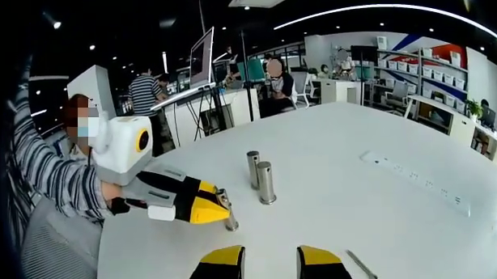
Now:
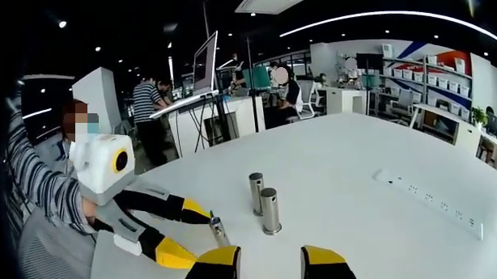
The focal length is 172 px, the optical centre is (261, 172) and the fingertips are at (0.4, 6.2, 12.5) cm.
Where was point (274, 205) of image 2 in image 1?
[269, 175]
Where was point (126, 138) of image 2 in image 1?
[147, 119]
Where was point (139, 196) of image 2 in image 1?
[157, 176]
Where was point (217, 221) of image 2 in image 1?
[222, 191]
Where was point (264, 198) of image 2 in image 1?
[260, 170]
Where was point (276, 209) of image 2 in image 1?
[271, 180]
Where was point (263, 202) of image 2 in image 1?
[259, 174]
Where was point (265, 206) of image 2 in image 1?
[261, 178]
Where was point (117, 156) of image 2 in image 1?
[140, 135]
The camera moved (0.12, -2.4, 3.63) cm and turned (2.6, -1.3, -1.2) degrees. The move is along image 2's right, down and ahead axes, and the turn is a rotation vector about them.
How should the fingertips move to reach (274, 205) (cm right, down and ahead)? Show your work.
Same point in image 1: (269, 175)
Lens distortion: small
With the camera's turn undone = (269, 175) rotated by (-2.6, 1.3, 1.2) degrees = (273, 183)
Shift in y = 183 - 205 = -22 px
Pixels from centre = 183 - 172 = 11 px
Depth = (focal length * move down - pixels from centre * move ahead) / shift = (172 * (-2.4) - 11 * 3.63) / (-22) = (-412.8 - 39.93) / (-22) = -452.73 / (-22) = 20.6 cm
Right of the camera = (x - centre x) * depth / focal length = (274 - 261) * 20.6 / 172 = 1.6 cm
Down from the camera = (y - centre y) * depth / focal length = (205 - 172) * 20.6 / 172 = 4.0 cm
From the fingertips = (right, down, depth) - fingertips = (1.6, 4.0, 20.6) - (0.4, 6.2, 12.5) = (1.2, -2.2, 8.1) cm
If I closed now, would that point be between the fingertips? no
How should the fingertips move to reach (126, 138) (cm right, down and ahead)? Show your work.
Same point in image 1: (147, 119)
Lens distortion: too large to triangulate
Depth by eye: about 14.5 cm
Right of the camera: about -14.9 cm
Down from the camera: about -3.8 cm
From the fingertips = (right, down, depth) - fingertips = (-14.9, -3.8, 14.5) - (0.4, 6.2, 12.5) = (-15.3, -10.0, 2.0) cm
If I closed now, would that point be between the fingertips? no
